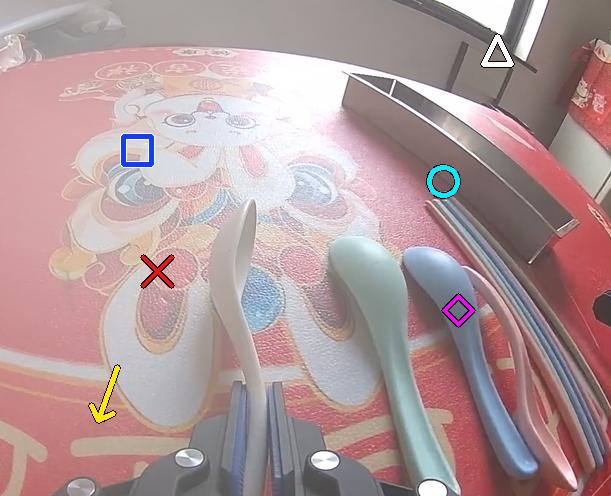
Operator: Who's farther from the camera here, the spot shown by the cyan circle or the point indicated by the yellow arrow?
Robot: spot shown by the cyan circle
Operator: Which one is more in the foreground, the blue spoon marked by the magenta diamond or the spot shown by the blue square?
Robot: blue spoon marked by the magenta diamond
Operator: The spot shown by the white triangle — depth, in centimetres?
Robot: 133.5
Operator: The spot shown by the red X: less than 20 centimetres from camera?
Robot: yep
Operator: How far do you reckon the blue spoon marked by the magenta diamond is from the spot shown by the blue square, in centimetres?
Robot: 23.6
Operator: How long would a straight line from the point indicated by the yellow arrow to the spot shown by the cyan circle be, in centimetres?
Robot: 32.1
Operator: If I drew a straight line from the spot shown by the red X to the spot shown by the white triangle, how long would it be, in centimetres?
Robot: 185.7
